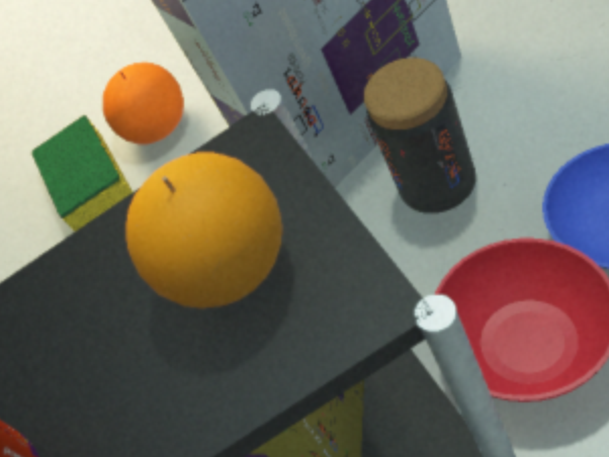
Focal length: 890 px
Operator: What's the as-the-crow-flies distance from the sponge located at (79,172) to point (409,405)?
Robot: 0.411 m
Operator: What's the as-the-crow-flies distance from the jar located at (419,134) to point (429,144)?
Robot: 0.016 m
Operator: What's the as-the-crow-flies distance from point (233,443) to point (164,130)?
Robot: 0.518 m
